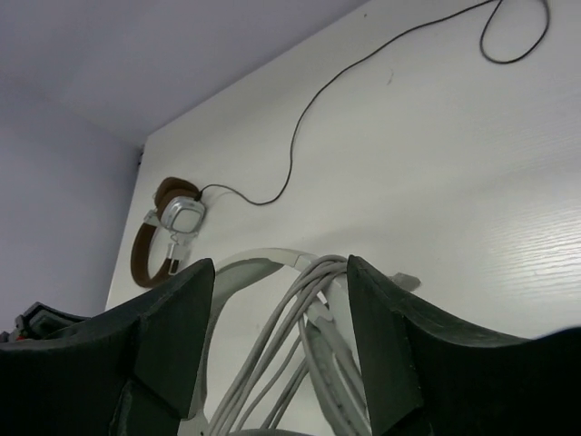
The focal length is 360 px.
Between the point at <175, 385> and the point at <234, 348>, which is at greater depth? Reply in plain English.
I'd go with the point at <234, 348>.
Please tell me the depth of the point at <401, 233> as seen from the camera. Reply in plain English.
40.3 centimeters.
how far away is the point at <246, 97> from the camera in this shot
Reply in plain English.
It's about 70.4 centimeters away.
